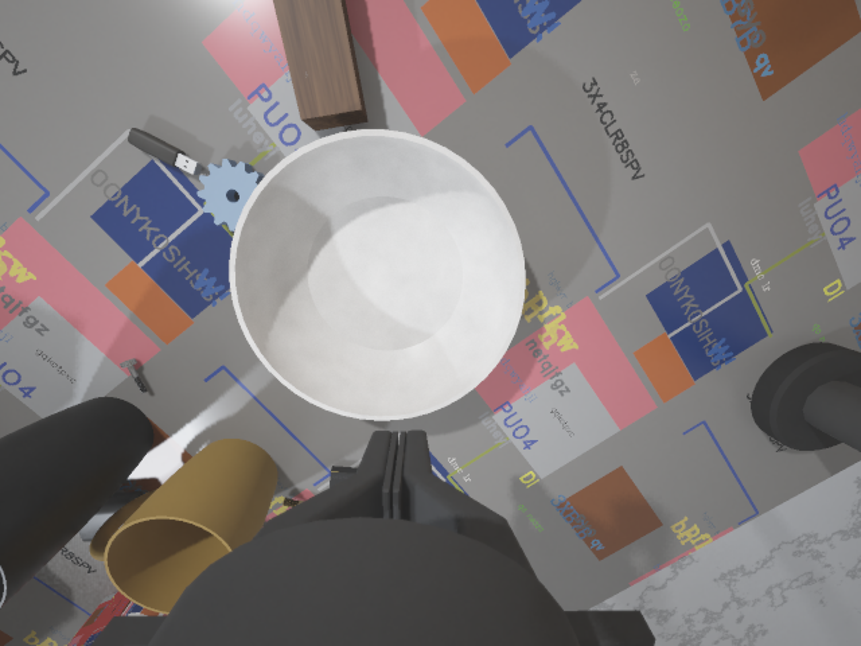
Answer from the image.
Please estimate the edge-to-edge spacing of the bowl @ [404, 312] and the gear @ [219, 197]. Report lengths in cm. around 1.8 cm
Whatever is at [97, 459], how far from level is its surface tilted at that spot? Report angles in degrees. around 86°
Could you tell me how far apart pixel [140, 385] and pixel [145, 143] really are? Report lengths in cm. around 17.1 cm
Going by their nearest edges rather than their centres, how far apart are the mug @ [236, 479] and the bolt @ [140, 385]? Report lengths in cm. around 6.0 cm
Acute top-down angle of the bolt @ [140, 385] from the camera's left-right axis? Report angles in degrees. around 75°
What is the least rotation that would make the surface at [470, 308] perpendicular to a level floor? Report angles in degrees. around 50°
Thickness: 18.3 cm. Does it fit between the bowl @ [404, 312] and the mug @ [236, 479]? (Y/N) N
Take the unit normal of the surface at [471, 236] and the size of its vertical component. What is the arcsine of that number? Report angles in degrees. around 48°
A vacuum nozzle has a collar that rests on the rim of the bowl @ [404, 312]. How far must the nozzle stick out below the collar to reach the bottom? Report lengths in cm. around 4.5 cm
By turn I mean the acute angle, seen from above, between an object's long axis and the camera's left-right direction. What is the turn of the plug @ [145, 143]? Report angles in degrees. around 28°
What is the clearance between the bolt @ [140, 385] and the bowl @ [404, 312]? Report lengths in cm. around 11.8 cm
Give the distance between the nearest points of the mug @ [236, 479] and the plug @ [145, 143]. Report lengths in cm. around 19.7 cm
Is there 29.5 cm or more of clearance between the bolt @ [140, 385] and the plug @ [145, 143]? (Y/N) N
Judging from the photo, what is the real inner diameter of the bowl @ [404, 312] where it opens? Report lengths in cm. around 16.6 cm
